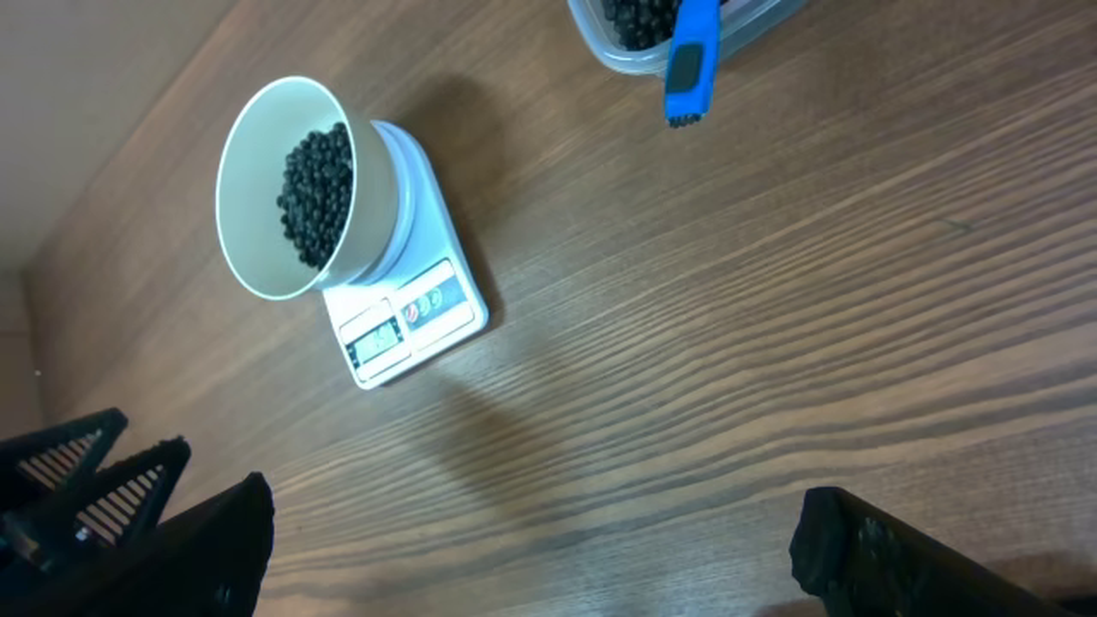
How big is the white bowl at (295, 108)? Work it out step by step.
Actual size ≈ 16.5 cm
Edges: (306, 77), (306, 290)
Size in pixels = 290 - 77 = 213 px
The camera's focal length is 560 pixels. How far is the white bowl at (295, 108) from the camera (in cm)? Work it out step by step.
Distance = focal length * actual size / size in pixels = 560 * 16.5 / 213 = 43.4 cm
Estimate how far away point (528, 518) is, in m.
0.43
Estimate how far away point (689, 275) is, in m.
0.37
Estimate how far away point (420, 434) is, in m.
0.48
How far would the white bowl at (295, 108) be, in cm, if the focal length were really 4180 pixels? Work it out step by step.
Distance = focal length * actual size / size in pixels = 4180 * 16.5 / 213 = 323.8 cm
